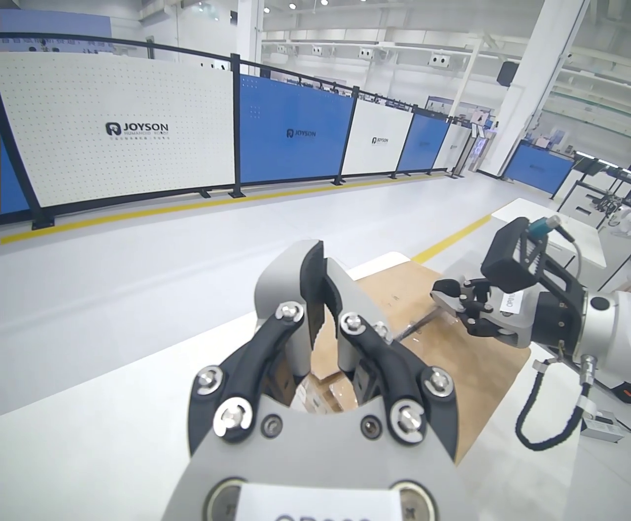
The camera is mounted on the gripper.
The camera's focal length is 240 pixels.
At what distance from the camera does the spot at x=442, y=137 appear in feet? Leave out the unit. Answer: 14.3
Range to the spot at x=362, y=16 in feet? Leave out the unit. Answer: 17.2
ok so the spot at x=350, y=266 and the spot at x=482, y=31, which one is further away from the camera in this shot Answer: spot at x=482, y=31
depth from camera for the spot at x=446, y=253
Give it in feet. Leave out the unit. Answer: 7.3
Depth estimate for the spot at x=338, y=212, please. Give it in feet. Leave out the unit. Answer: 8.2
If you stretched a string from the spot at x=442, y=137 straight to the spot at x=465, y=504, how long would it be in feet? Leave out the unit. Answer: 17.7
